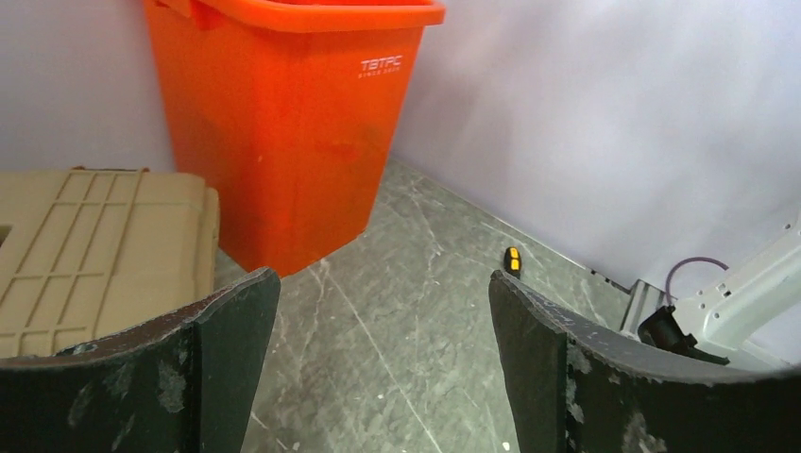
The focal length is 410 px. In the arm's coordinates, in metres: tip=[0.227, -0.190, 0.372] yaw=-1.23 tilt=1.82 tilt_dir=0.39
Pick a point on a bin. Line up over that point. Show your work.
Bin: pixel (283, 141)
Spot straight below the gripper: below the picture
Offset right in the picture: about -0.105 m
Offset up in the picture: about 0.311 m
Picture right, in the arm's axes = (cos(yaw), sin(yaw)) = (cos(-1.23), sin(-1.23)) = (0.334, -0.942)
Picture up, in the arm's axes = (-sin(yaw), cos(yaw)) = (0.942, 0.334)
Move = offset right * picture right + offset up * picture up = -0.105 * (0.334, -0.942) + 0.311 * (0.942, 0.334) = (0.258, 0.203) m
New position = tip + move = (0.227, -0.190) + (0.258, 0.203) = (0.485, 0.013) m
Distance to move = sqrt(0.258^2 + 0.203^2) = 0.328 m
Already lined up (within 0.02 m)? 0.328 >= 0.02, so no
